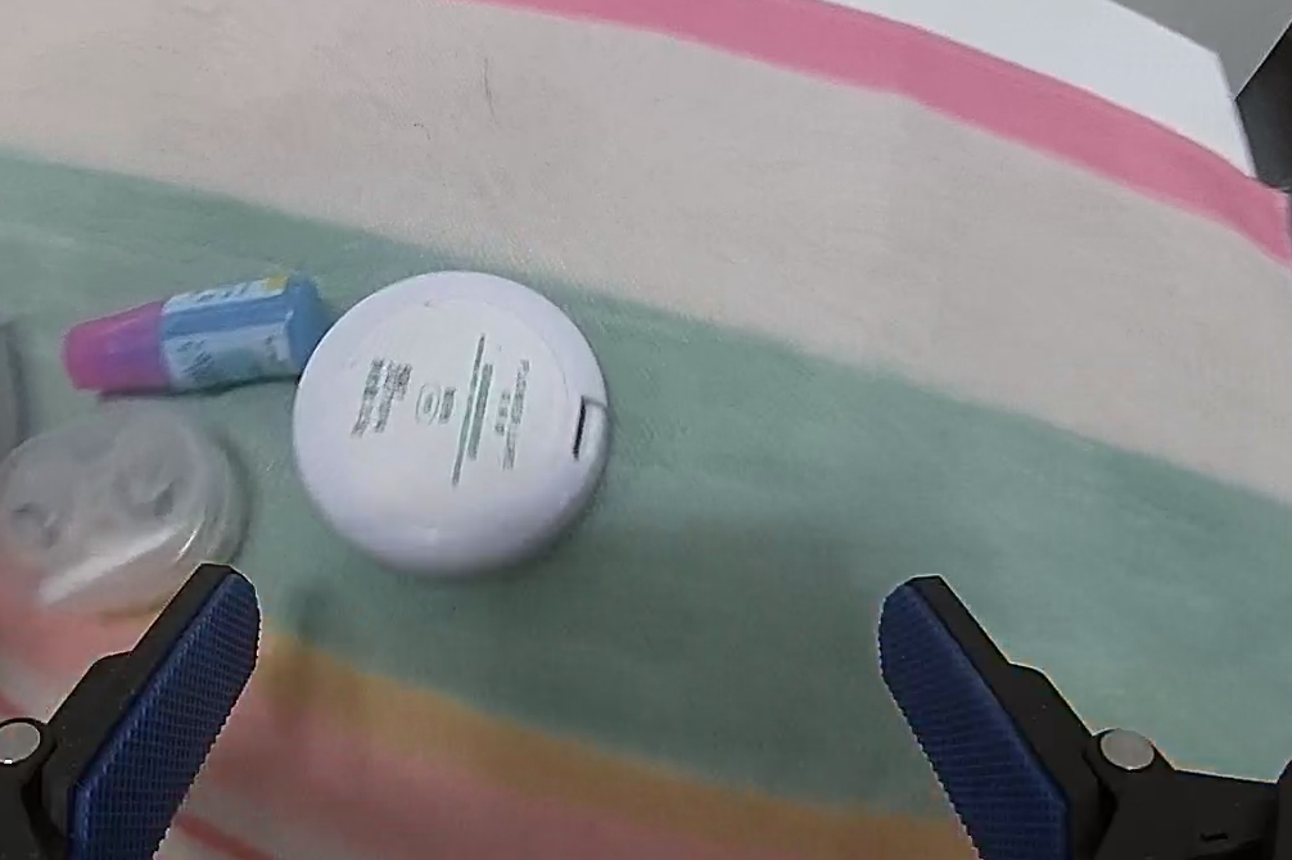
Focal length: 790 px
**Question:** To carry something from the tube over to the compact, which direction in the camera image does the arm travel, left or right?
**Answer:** right

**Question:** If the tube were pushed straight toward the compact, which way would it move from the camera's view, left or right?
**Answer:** right

